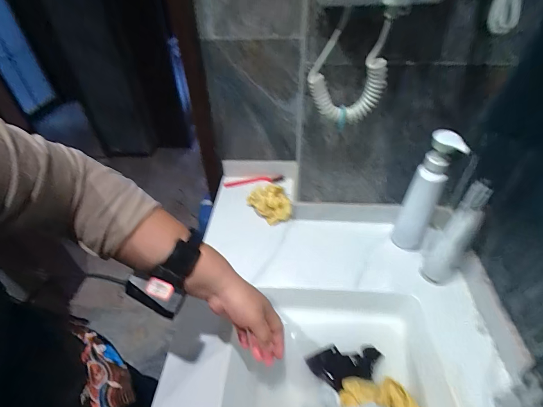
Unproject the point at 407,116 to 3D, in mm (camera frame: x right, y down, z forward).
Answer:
(252, -162, 558)

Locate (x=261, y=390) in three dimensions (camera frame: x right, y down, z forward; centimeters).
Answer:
(-1.7, 33.0, 53.0)

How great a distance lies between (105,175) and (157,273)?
0.135 meters

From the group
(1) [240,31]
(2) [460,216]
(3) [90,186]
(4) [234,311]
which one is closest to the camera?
(3) [90,186]

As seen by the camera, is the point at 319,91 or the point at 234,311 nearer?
the point at 234,311

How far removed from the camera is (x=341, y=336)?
610mm

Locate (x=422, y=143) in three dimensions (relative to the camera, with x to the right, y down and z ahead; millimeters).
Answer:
(290, -116, 578)

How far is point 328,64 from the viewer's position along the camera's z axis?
18.83 inches

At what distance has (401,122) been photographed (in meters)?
0.562

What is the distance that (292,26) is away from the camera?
0.501 metres

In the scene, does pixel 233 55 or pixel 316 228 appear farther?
pixel 316 228

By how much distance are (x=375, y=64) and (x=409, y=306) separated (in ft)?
1.422

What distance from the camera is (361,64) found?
0.484 m

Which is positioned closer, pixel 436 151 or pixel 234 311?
pixel 234 311

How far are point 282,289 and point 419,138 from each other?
1.290 feet

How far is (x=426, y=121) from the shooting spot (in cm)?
55.4

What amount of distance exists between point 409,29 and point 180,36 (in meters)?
0.496

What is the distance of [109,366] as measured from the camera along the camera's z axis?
382 mm

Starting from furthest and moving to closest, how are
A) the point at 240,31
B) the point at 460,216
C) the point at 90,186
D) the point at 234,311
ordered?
the point at 240,31 → the point at 460,216 → the point at 234,311 → the point at 90,186

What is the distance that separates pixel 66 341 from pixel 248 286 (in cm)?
22.2

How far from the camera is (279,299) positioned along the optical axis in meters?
0.599

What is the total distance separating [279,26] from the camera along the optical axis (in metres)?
0.544

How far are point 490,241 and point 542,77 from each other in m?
0.259
